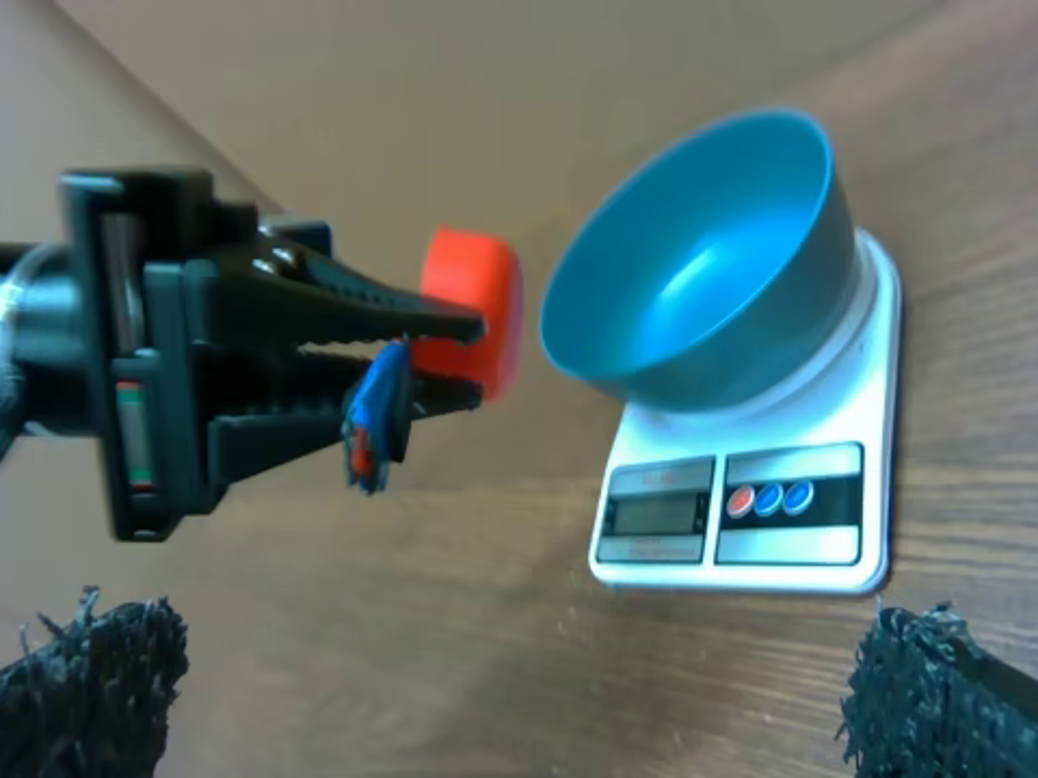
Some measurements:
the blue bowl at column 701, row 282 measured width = 15.2 centimeters.
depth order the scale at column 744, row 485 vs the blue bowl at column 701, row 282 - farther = The blue bowl.
